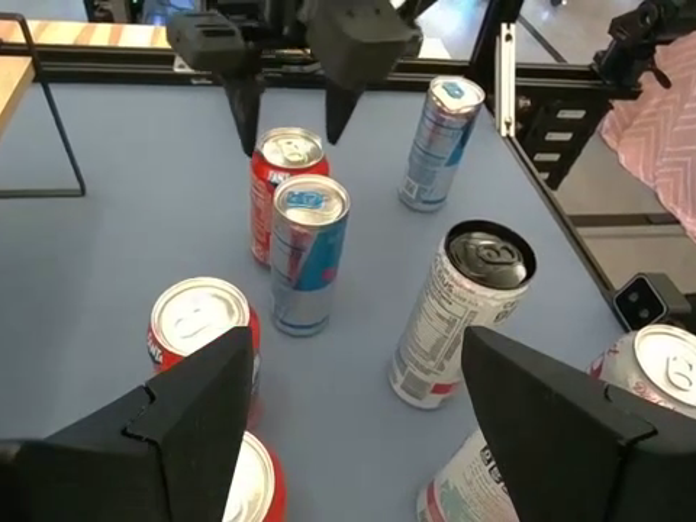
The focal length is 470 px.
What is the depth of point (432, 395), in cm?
34.1
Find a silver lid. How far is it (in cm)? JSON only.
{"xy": [685, 369], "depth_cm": 26.7}
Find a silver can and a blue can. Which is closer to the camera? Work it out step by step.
Silver can: pixel (453, 102), depth ≈ 43.9 cm
Blue can: pixel (312, 197), depth ≈ 31.8 cm
Depths: 31.8 < 43.9
Answer: blue can
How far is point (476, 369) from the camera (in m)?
0.099
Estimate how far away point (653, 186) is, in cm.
232.7
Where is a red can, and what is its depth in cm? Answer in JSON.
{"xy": [289, 154], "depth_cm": 37.0}
